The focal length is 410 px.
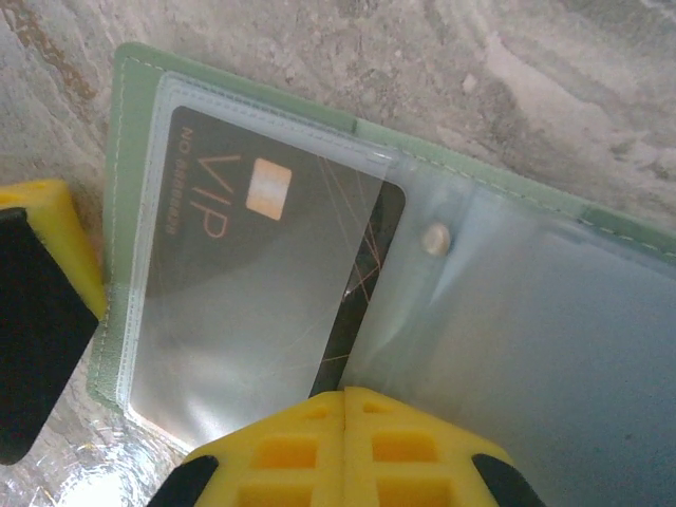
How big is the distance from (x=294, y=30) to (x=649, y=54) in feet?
0.209

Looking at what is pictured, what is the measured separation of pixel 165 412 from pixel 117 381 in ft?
0.067

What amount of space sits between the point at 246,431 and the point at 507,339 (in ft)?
0.169

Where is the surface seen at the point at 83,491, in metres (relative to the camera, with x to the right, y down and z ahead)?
(-0.095, 0.089, 0.152)

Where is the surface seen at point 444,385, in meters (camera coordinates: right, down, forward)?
(0.022, 0.028, 0.086)

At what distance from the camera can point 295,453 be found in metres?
0.073

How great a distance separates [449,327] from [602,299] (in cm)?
2.7

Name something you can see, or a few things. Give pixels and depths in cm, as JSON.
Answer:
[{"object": "green card holder", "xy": [125, 158], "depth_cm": 11.0}, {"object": "dark credit card", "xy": [264, 243], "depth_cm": 9.6}]

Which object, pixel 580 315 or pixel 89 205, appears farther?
pixel 89 205

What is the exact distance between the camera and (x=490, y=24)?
71 mm

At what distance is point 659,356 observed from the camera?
7.0cm

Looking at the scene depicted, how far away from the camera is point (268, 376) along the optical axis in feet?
0.340

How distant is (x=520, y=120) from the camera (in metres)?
0.072

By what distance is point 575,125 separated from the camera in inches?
2.72

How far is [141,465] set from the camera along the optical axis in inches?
5.32

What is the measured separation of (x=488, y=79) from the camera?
0.240ft

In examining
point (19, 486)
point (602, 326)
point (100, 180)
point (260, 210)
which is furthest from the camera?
point (19, 486)

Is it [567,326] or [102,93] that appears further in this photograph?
[102,93]
